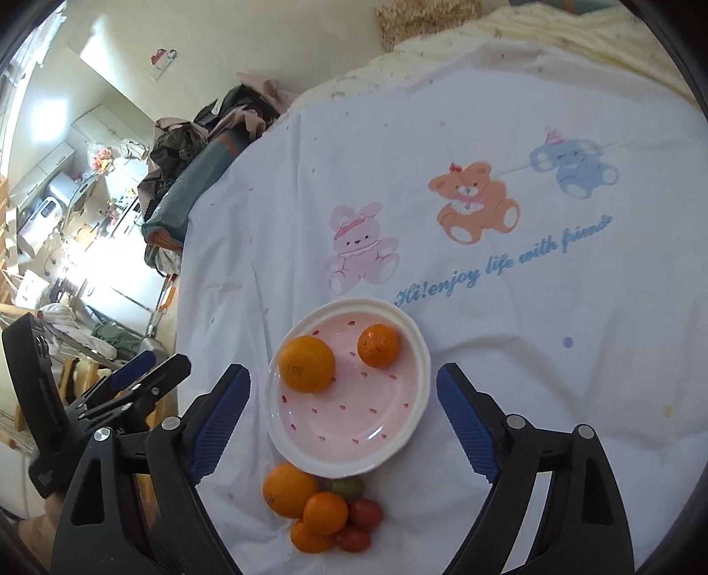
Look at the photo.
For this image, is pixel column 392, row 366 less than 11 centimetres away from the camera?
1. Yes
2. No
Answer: 2
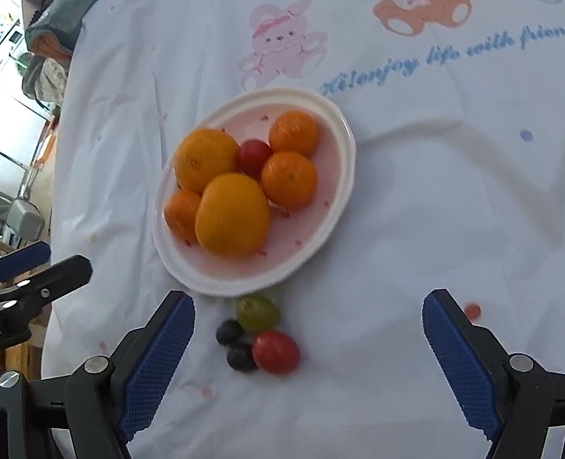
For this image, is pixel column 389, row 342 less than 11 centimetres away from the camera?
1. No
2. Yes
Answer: 1
